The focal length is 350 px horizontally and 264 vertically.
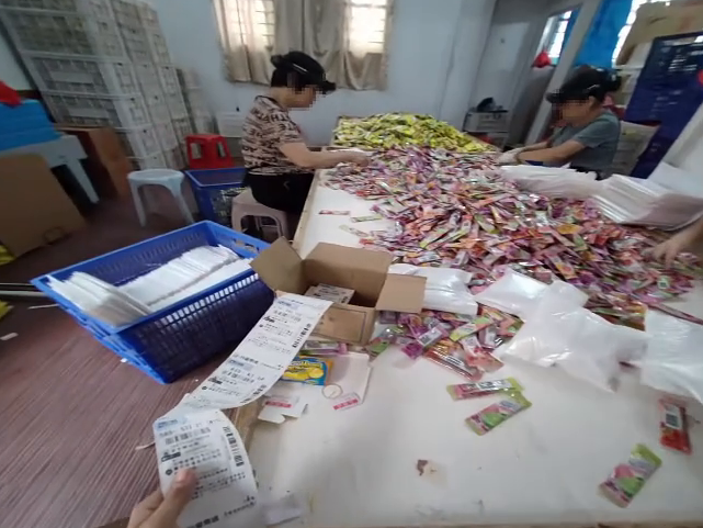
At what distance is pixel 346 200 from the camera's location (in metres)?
1.364

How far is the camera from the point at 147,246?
1430 millimetres

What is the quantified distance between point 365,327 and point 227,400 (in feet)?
0.871

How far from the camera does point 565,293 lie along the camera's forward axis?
68.7cm

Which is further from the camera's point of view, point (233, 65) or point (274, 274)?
point (233, 65)

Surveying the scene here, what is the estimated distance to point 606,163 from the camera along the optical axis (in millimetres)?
1819

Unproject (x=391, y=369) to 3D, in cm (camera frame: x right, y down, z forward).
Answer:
(6.8, 23.6, 56.9)

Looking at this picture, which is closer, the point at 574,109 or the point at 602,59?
the point at 574,109

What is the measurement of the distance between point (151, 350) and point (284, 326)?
861 millimetres

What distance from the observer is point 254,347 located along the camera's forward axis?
47.7 cm

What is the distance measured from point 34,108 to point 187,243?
1.737 metres

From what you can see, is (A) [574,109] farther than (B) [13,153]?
No

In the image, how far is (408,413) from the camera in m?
0.493

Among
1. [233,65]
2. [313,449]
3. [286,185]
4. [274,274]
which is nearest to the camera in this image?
[313,449]

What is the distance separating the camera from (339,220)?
3.867 ft

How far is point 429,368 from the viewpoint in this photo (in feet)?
1.864

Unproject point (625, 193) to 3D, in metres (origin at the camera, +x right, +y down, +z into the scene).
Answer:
(0.977, -0.331, 1.246)

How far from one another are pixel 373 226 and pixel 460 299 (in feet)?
1.704

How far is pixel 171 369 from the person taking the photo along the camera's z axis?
48.50 inches

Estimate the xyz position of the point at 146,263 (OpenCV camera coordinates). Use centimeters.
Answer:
(-82.6, 0.4, 143.9)

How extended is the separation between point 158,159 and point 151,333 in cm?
321.7

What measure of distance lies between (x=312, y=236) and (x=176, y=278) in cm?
67.8

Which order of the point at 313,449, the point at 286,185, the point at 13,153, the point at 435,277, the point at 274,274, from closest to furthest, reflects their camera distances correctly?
the point at 313,449 < the point at 274,274 < the point at 435,277 < the point at 286,185 < the point at 13,153
